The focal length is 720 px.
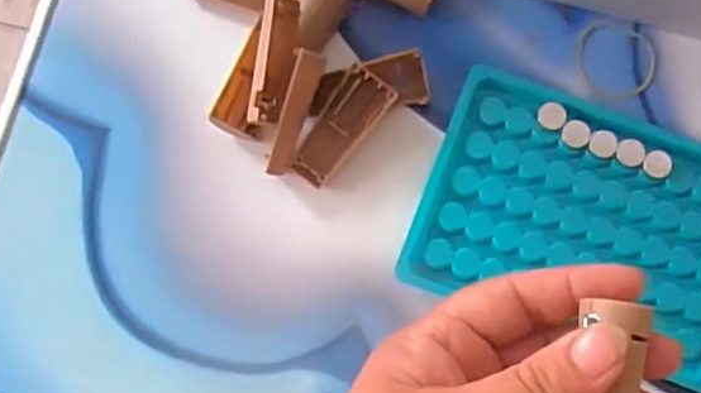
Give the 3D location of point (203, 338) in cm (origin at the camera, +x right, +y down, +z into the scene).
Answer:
(-5.8, 5.7, 29.3)

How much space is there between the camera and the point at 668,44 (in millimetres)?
297

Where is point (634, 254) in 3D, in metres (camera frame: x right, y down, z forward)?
(0.113, 0.023, 0.277)

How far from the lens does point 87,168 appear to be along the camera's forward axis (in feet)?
1.02

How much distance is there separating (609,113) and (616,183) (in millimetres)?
29

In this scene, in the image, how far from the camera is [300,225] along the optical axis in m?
0.30

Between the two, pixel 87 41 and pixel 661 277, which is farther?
pixel 87 41

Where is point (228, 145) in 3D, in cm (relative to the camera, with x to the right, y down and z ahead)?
(-4.9, -2.0, 30.9)

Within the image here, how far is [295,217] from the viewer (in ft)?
0.98

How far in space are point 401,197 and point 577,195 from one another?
71 mm

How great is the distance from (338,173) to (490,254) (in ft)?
0.23

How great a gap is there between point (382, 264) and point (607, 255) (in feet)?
0.29

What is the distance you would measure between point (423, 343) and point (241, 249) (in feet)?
0.35

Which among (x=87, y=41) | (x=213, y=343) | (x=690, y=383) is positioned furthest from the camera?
(x=87, y=41)

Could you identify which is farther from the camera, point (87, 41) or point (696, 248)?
point (87, 41)

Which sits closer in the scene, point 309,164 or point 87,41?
point 309,164

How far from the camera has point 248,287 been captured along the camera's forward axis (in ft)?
0.97

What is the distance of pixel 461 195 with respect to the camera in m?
0.29

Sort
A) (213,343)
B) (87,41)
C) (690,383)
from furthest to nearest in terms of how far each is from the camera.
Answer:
(87,41) → (213,343) → (690,383)

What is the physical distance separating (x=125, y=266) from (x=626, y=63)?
0.22 m

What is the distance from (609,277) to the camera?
224 millimetres

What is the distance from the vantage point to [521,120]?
0.29m

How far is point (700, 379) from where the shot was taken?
0.26 m
